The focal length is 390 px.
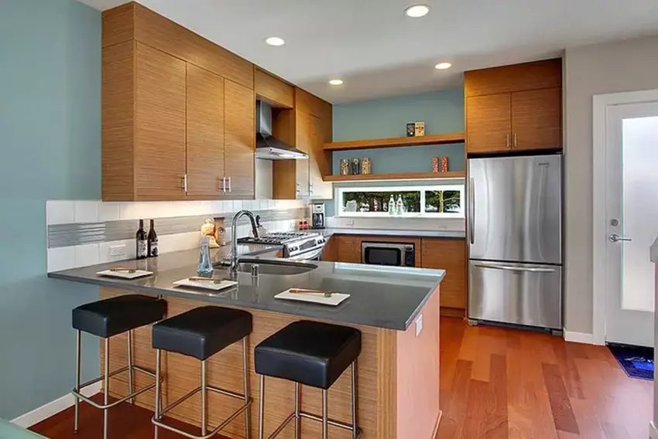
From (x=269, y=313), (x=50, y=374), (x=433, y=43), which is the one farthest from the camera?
(x=433, y=43)

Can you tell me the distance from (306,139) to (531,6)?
2613 millimetres

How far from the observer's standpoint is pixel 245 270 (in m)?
2.37

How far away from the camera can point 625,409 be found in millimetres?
2338

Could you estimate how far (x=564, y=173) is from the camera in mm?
3490

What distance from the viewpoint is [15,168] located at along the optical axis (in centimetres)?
210

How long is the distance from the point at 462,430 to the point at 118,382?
83.6 inches

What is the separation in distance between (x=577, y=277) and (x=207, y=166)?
3305 mm

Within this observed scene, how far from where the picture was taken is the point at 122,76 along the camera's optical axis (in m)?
2.45

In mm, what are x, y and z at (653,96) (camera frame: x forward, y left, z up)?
(3148, -2646, 1006)

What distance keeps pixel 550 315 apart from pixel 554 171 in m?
1.34

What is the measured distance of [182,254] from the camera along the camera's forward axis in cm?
299

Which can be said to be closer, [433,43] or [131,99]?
[131,99]

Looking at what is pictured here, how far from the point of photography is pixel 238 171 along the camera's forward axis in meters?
3.39

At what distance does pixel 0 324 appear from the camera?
2.05 meters

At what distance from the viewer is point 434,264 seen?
4.16 m

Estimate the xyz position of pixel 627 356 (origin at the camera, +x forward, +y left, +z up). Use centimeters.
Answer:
(310, -240, -110)

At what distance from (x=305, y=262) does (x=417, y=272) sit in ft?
2.45

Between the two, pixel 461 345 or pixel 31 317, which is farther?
pixel 461 345

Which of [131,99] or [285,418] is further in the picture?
[131,99]

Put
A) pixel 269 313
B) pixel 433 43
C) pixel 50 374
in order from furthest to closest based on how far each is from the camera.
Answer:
pixel 433 43, pixel 50 374, pixel 269 313

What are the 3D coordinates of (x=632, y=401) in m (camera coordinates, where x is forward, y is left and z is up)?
(2.43, -1.90, -1.15)

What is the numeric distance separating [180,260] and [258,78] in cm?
191
